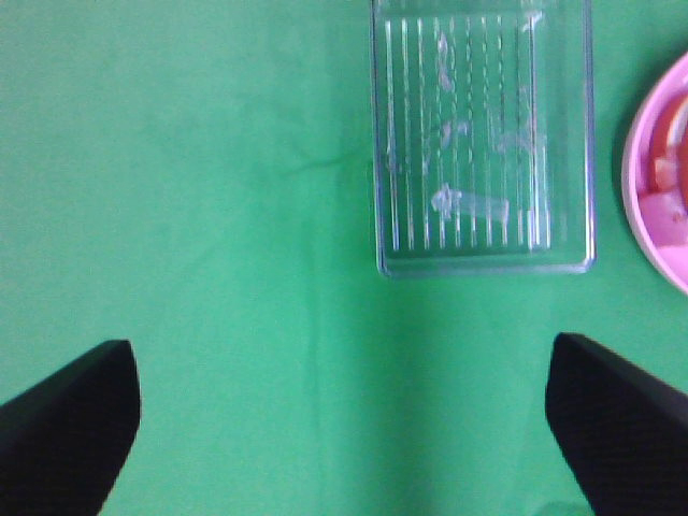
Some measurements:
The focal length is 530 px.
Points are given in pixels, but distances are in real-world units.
What distance is there between point <270, 301> and point <313, 499>? No need to be exact. Tell me briefly. Close to 14 centimeters.
In three-dimensional space, how far apart are point <253, 270> and point <495, 182>? No need to be exact. Tell me briefly. Straight line: 18 centimeters.
Let me check the distance from point <396, 325> to point <376, 253>. No need to be exact. Tell me briefly. The distance is about 5 centimeters.
How far away from the viewer does point <396, 325> sit? No need to be exact. Tell me briefly. Its depth is about 38 centimeters.
What is the distance between the camera and point <270, 301>? No need to be exact. Tell me briefly. Around 37 centimeters.
depth of point <495, 182>
No need to be exact. Tell me briefly. 38 centimeters.
i need the depth for point <376, 253>
No need to be exact. Tell me briefly. Maybe 38 centimeters.
